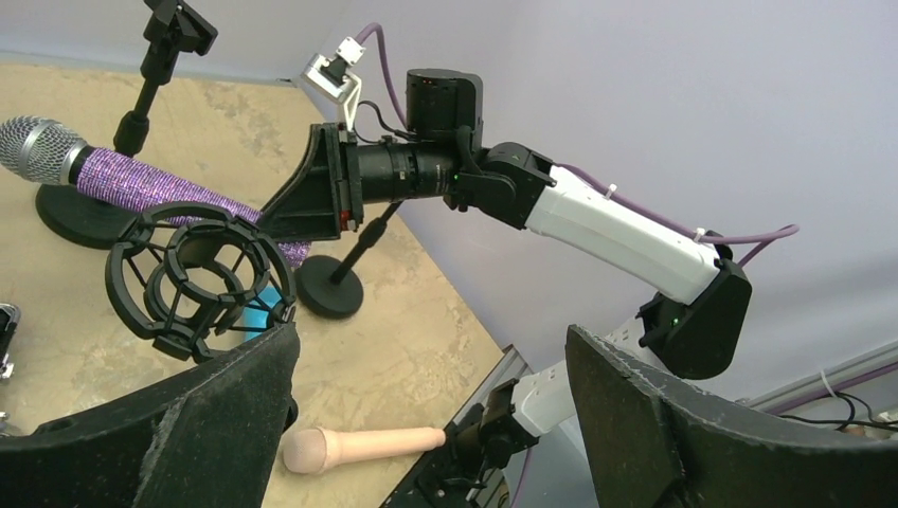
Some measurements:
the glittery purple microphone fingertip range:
36.9cm
